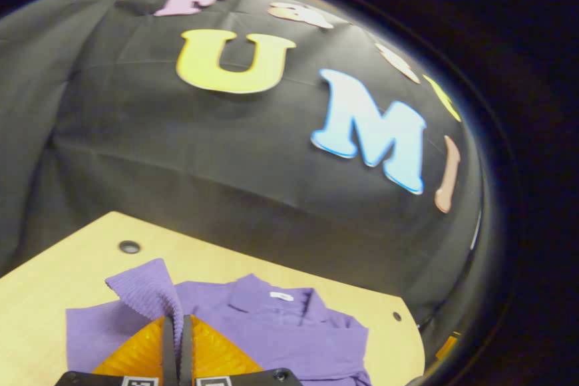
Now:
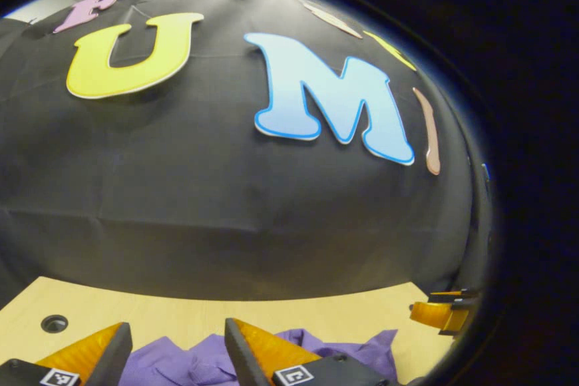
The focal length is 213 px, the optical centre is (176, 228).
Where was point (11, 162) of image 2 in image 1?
[109, 115]
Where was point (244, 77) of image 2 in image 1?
[312, 101]
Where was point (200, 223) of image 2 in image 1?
[260, 194]
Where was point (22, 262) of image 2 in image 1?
[91, 199]
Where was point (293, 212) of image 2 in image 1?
[322, 203]
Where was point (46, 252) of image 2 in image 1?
[124, 194]
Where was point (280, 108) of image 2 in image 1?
[331, 131]
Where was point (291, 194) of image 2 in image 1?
[324, 190]
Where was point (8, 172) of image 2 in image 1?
[103, 123]
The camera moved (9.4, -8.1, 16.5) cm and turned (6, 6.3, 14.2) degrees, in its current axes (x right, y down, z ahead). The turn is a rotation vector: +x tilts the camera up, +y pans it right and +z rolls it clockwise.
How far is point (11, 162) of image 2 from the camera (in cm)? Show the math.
In image 1: (109, 115)
Lens distortion: too large to triangulate
Depth ≈ 46.5 cm
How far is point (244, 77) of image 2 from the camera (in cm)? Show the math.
In image 1: (312, 101)
Lens distortion: too large to triangulate
Depth ≈ 29.7 cm
